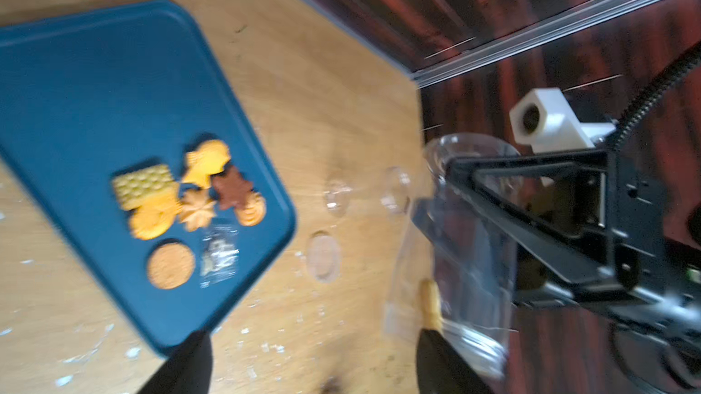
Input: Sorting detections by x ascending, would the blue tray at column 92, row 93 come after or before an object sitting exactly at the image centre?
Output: Before.
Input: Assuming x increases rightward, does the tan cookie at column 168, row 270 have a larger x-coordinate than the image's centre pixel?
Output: No.
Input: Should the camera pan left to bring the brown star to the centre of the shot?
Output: Yes.
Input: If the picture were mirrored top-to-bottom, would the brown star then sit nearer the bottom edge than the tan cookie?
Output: Yes.
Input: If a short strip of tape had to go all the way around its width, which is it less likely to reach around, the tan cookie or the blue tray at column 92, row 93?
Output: The blue tray.
